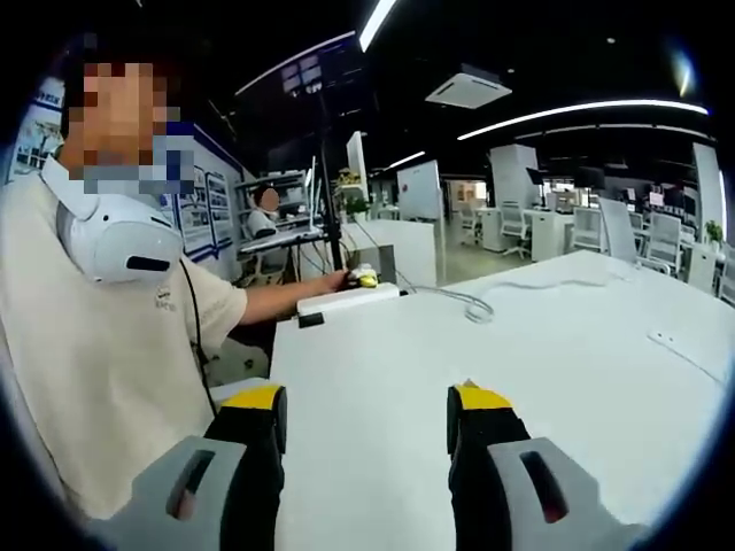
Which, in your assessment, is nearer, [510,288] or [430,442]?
[430,442]

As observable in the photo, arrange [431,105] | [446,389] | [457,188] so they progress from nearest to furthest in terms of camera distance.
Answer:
[446,389] < [431,105] < [457,188]

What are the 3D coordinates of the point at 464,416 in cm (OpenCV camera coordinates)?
(3.9, 5.5, 8.0)

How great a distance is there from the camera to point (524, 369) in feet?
0.800

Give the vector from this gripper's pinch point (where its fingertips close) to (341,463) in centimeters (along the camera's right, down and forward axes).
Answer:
(-3.3, 10.4, 3.7)

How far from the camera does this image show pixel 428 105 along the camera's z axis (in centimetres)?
320.9

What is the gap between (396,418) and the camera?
0.214 m

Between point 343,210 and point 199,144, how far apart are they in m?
2.271

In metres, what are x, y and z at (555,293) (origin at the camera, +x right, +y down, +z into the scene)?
(0.426, 0.032, 0.427)

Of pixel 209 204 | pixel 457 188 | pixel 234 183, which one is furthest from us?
pixel 457 188

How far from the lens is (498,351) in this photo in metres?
0.291

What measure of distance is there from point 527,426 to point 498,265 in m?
3.416

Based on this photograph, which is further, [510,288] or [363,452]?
[510,288]

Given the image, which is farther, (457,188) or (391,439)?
(457,188)

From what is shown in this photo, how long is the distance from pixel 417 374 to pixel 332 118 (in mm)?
772

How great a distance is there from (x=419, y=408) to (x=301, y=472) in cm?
13.5

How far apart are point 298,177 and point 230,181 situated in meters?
1.334

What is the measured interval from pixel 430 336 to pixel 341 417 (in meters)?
0.192

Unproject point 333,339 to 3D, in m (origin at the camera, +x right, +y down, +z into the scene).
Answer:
(-0.054, 0.097, 0.383)

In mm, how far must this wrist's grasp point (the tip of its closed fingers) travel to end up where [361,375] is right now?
173

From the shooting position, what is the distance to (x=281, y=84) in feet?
2.091

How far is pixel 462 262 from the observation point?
3.475m

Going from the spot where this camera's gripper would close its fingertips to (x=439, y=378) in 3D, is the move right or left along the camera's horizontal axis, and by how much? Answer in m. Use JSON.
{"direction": "right", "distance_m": 0.076}

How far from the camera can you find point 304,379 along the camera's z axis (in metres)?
0.287

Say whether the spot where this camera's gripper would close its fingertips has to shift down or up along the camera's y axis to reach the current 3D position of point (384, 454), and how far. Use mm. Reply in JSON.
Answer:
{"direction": "down", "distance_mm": 98}

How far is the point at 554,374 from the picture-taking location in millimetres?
217

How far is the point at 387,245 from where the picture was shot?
76.56 inches
